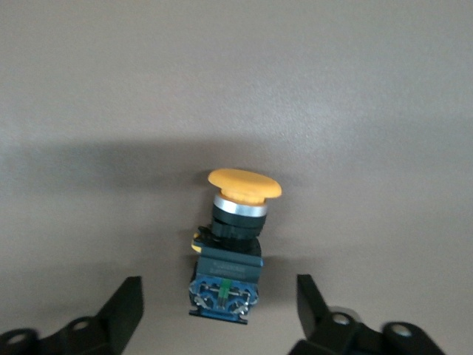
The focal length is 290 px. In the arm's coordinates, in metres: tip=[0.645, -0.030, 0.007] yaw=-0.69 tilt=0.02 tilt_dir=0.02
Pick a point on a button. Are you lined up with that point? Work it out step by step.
Button: pixel (230, 244)
Going straight down, the gripper lands at: (219, 282)
Error right in the picture ~ 0.007 m
Error up in the picture ~ 0.028 m
Picture right, in the arm's axes = (cos(yaw), sin(yaw)) = (cos(-0.69), sin(-0.69)) = (0.771, -0.637)
Picture up, in the arm's axes = (-sin(yaw), cos(yaw)) = (0.637, 0.771)
Move = error right * picture right + error up * picture up = 0.007 * (0.771, -0.637) + 0.028 * (0.637, 0.771) = (0.023, 0.017) m
Goal = tip + move = (0.645, -0.030) + (0.023, 0.017) = (0.668, -0.013) m
Distance to move = sqrt(0.023**2 + 0.017**2) = 0.029 m
Lined up (within 0.02 m)? 0.029 >= 0.02, so no
